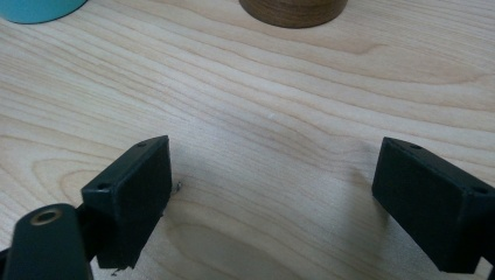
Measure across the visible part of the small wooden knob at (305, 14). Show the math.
Physical size ≈ 4.9 cm
Endpoints: (251, 14), (337, 14)
Size in pixels = 337 - 251 = 86 px
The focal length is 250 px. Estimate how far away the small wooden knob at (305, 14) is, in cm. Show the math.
Distance from the camera = focal length × physical size / size in pixels = 250 × 4.9 / 86 = 14.2 cm
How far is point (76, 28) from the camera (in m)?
0.146
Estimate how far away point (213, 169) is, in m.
0.105
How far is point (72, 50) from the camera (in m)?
0.137
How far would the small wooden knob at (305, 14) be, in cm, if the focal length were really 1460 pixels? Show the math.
Distance from the camera = focal length × physical size / size in pixels = 1460 × 4.9 / 86 = 83.2 cm
